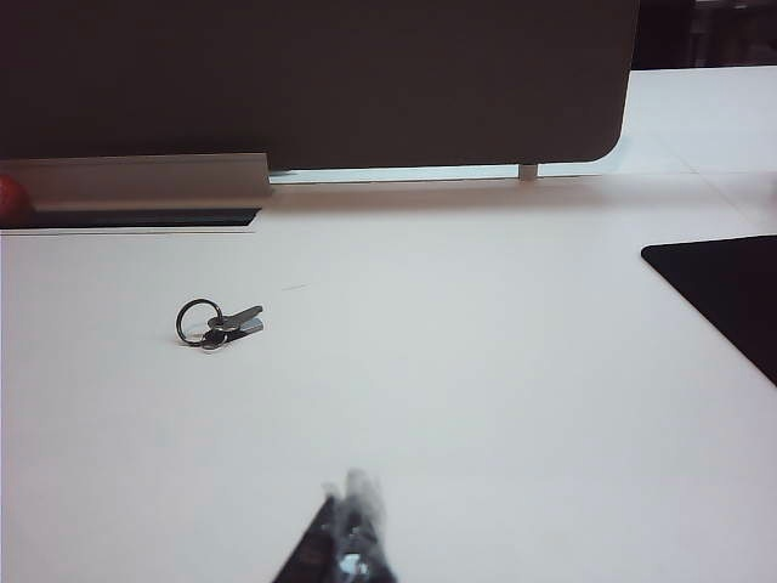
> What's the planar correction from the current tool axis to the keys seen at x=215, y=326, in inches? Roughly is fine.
5 inches to the left; 6 inches down.
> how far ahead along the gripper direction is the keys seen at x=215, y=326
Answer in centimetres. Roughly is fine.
Approximately 28 centimetres.
